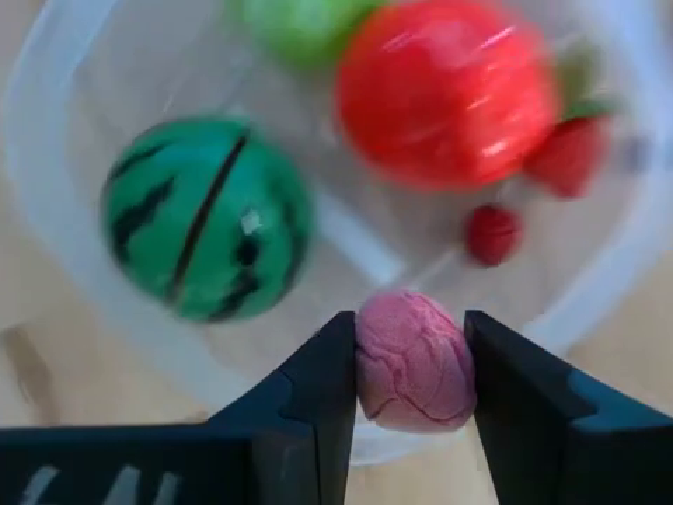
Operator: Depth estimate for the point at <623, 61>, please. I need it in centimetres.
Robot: Looks like 15.3 centimeters.
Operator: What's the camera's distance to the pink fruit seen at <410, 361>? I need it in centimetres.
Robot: I'd say 8.8 centimeters.
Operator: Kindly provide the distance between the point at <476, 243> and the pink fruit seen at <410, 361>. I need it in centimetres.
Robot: roughly 8.7 centimeters
